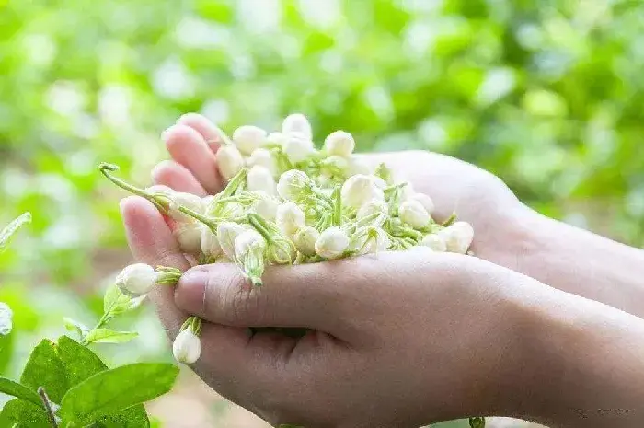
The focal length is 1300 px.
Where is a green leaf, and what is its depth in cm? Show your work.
Pixel: (117, 390)
Opposite edges: (59, 411), (178, 369)
Apparent size = √((178 − 59)² + (411 − 369)²) = 126 px
Physical size ≈ 3.7 cm
Depth = focal length × physical size / apparent size = 1300 × 3.7 / 126 = 38.2 cm
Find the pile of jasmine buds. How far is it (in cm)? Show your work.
Pixel: (289, 211)
Opposite edges: (120, 274), (468, 225)
Apparent size = √((468 − 120)² + (274 − 225)²) = 351 px
Physical size ≈ 14.1 cm
Depth = focal length × physical size / apparent size = 1300 × 14.1 / 351 = 52.2 cm
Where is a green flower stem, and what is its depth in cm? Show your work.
Pixel: (132, 188)
Opposite edges: (98, 166), (166, 208)
Apparent size = √((166 − 98)² + (208 − 166)²) = 80 px
Physical size ≈ 3.0 cm
Depth = focal length × physical size / apparent size = 1300 × 3.0 / 80 = 48.8 cm
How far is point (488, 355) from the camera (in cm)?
49.2
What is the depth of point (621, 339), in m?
0.50
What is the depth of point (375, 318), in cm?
48.4
